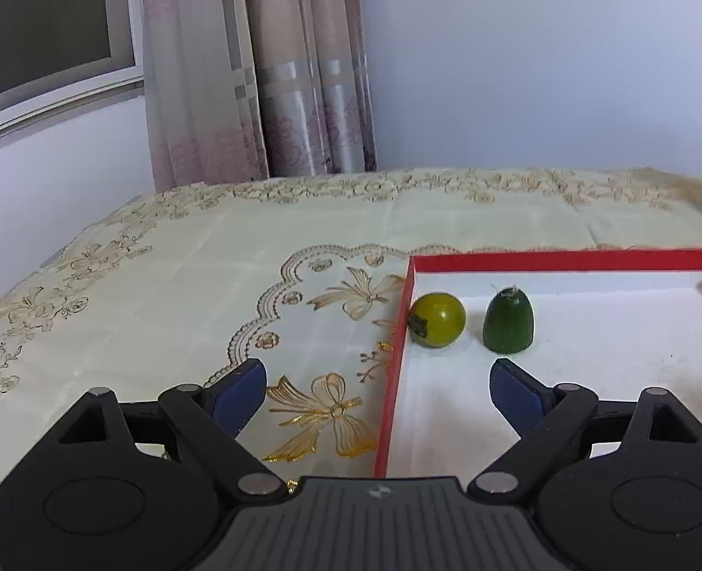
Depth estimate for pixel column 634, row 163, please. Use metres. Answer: About 0.921m
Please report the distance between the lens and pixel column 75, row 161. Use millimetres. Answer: About 719mm
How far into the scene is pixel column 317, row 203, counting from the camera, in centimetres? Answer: About 49.7cm
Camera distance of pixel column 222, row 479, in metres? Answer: About 0.064m
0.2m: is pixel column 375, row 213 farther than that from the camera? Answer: Yes
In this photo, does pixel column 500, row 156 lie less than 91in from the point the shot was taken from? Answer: Yes
